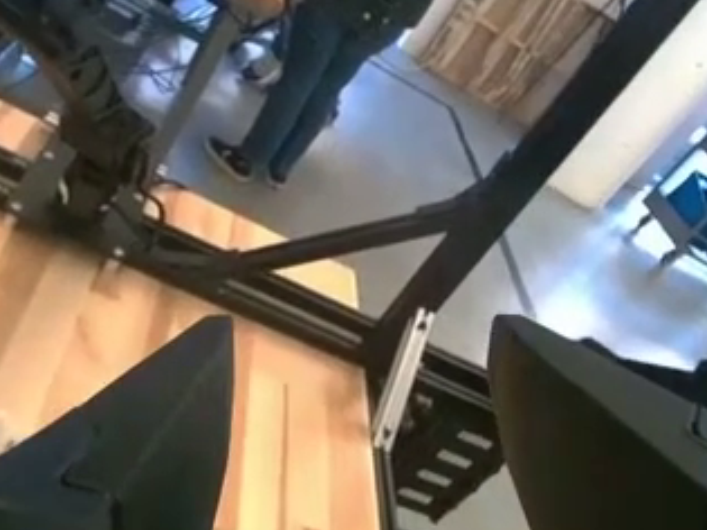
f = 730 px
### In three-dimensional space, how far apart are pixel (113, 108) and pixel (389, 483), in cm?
The real-world distance between pixel (113, 108) and pixel (389, 483) is approximately 43.9 centimetres.

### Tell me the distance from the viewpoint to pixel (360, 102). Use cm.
The depth of pixel (360, 102) is 425.6 centimetres.

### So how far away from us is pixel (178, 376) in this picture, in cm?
Seen from the camera, pixel (178, 376) lies at a depth of 8.1 centimetres.

